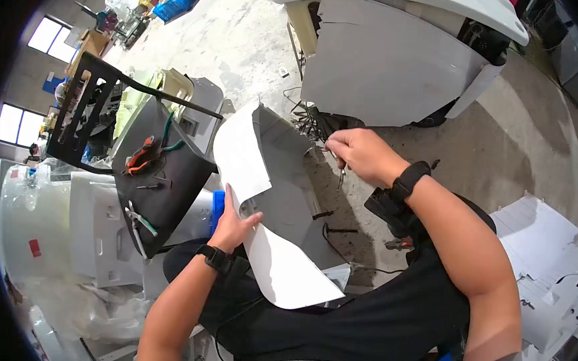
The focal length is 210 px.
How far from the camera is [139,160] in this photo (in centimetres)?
56.9

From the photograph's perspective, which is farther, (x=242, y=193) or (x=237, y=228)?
(x=242, y=193)

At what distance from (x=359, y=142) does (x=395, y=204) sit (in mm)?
102

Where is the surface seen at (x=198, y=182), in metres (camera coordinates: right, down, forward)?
(-0.224, 0.005, 0.475)

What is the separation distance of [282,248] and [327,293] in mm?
129

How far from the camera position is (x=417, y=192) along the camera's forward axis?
8.70 inches

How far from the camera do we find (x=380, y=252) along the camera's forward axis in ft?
2.283

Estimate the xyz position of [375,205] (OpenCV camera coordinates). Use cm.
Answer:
(12.1, 3.5, 27.2)

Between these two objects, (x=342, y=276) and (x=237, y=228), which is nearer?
(x=237, y=228)

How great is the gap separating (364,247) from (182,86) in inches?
42.53

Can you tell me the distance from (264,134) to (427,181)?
18.77 inches

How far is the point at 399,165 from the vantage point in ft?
0.811

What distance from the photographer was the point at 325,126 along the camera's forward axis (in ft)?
2.544

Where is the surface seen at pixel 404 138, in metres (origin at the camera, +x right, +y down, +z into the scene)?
(0.456, -0.173, 0.719)

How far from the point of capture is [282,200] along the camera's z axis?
62.5 cm

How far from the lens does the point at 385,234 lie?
27.80 inches

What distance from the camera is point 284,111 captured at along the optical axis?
90.1cm

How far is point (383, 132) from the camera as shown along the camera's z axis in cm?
73.5

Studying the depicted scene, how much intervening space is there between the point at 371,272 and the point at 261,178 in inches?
22.61

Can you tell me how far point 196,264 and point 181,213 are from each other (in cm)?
22.0
